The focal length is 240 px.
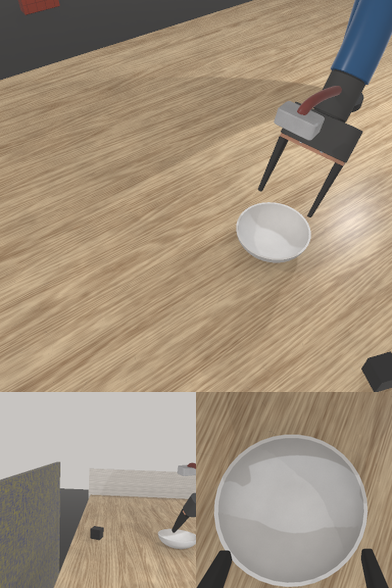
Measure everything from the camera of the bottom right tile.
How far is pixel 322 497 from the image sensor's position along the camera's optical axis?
218 millimetres

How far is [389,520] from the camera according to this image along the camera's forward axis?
21.7 centimetres

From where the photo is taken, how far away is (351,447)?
0.23 meters

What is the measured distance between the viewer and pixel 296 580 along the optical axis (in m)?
0.18

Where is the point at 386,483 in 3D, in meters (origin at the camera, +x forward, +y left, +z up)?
(0.223, -0.089, 0.006)

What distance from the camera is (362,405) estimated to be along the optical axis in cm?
23.6

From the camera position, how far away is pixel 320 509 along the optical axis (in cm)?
21.6

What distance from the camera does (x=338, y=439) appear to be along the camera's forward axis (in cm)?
23.1

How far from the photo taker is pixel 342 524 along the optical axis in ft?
0.67

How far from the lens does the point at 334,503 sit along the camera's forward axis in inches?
8.43
